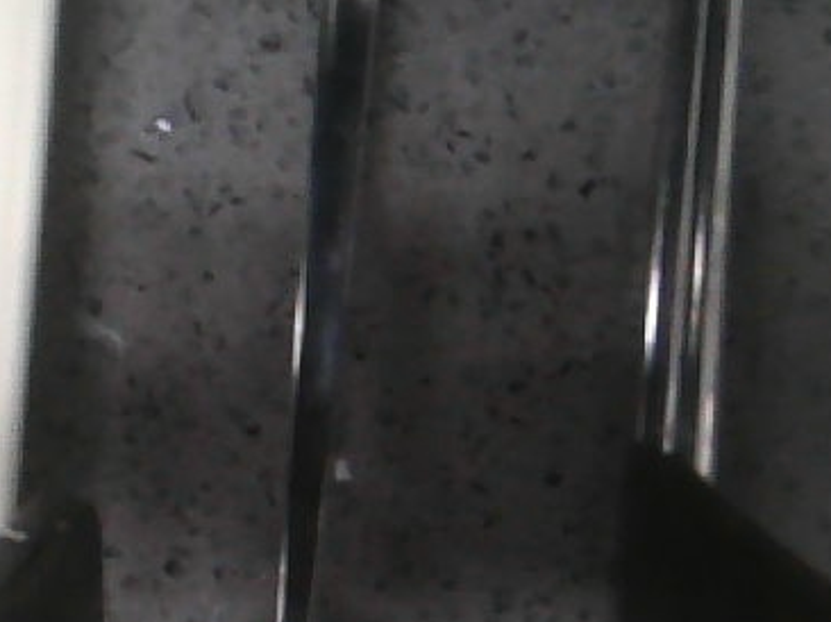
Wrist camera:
Prompt: Sideways, where's the chopsticks at 700,153 compared to the fingertips? Reply in plain English.
Response: Approximately 45 mm to the right.

Prompt: How far would my fingertips travel in a straight line to get to the fork at 323,314? Reply in plain English.
Response: Roughly 46 mm.

Prompt: by how far is the chopsticks at 700,153 above or below the gripper axis in the wrist cam image
Reply in plain English.
Response: A correction of 30 mm up.

